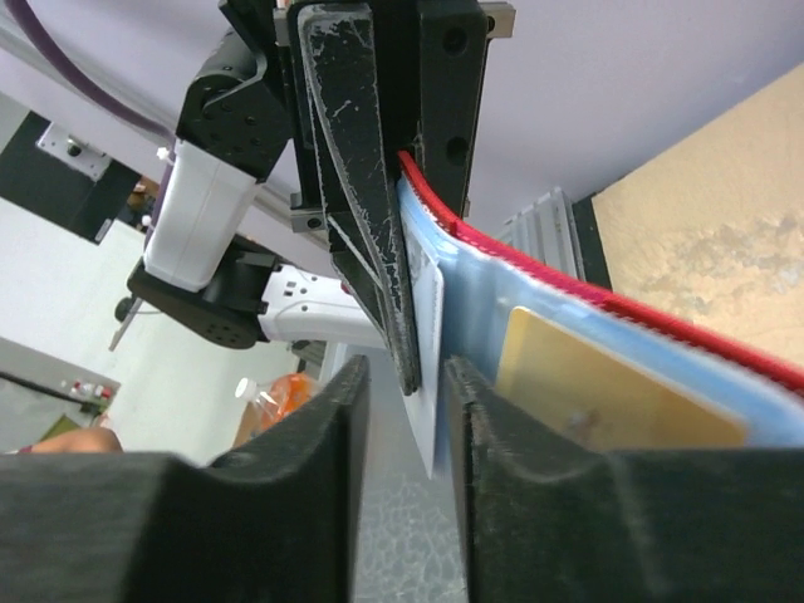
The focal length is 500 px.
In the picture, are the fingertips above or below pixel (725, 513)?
Above.
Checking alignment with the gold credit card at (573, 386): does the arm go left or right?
Right.
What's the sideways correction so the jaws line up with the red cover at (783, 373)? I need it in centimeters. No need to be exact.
Right 7 cm.
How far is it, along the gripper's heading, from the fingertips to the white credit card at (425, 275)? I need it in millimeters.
About 16 mm.
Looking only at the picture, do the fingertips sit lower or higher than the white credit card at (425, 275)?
Lower.
